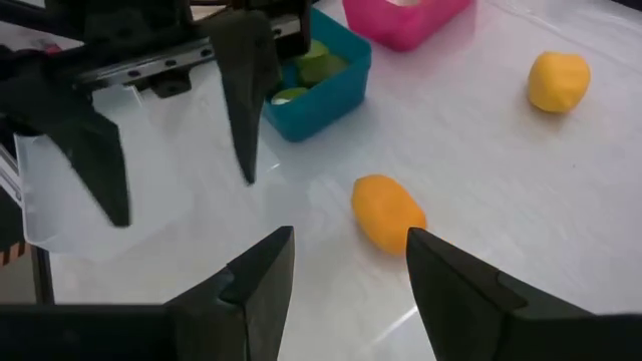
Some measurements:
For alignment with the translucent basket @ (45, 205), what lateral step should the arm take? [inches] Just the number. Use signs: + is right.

-11.4

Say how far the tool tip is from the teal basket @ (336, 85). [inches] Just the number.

9.7

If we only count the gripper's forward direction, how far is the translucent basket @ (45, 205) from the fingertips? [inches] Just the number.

7.8

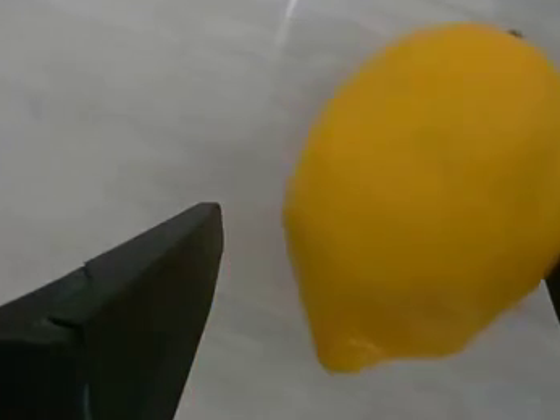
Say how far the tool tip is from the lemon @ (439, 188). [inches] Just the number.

1.0

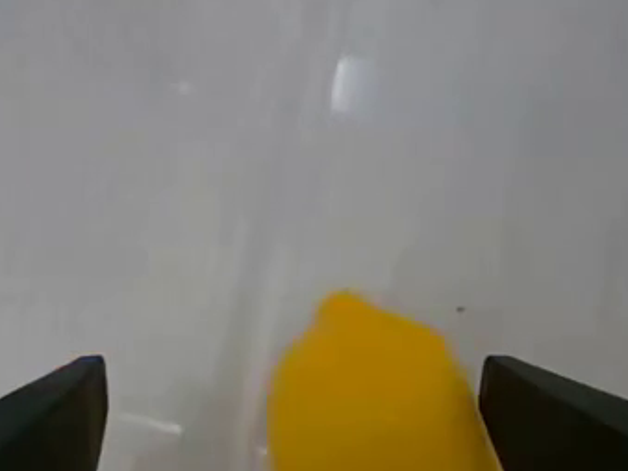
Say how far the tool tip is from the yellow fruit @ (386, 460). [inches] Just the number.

1.2

